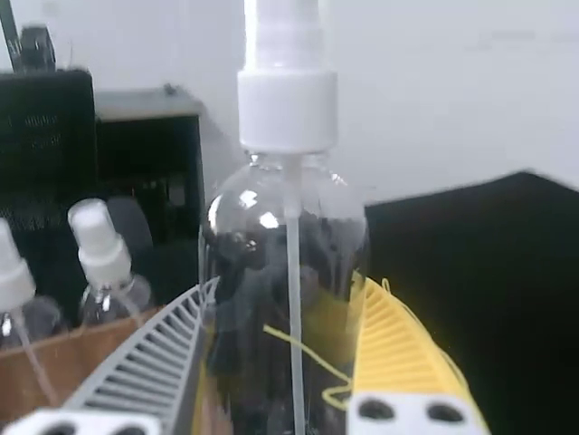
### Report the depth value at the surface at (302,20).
0.086 meters

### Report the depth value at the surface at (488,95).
0.738 meters

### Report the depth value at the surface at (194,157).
1.462 meters

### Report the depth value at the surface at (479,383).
0.302 meters

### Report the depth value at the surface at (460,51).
0.777 meters

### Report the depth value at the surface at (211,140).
1.606 meters

